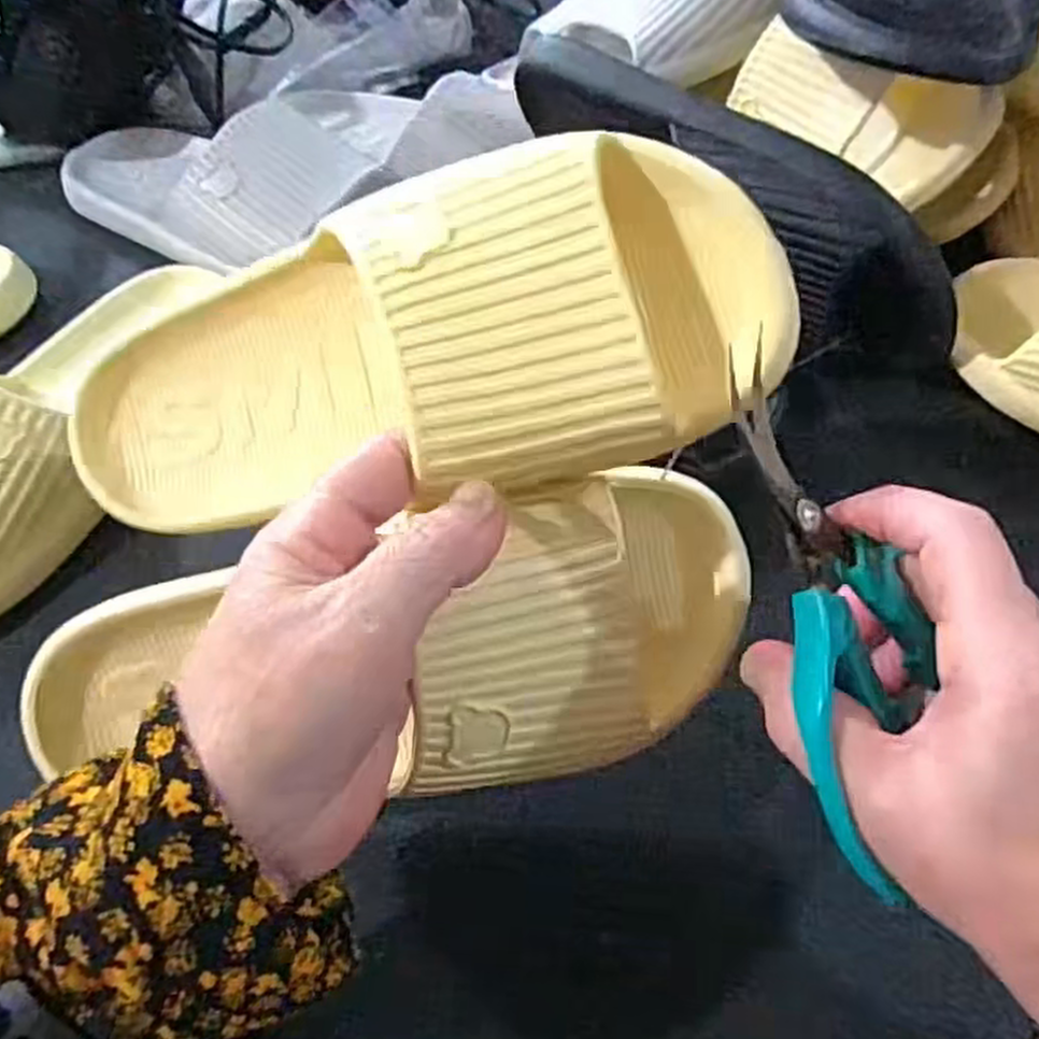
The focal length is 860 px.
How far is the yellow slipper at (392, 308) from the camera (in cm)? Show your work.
Edges: (70, 427), (788, 260)
Physical size across the view ≈ 23.1 cm
Size in the image = sqrt((788 - 70)^2 + (427 - 260)^2) = 737 px
Depth = focal length * physical size / size in the image = 860 * 23.1 / 737 = 27.0 cm
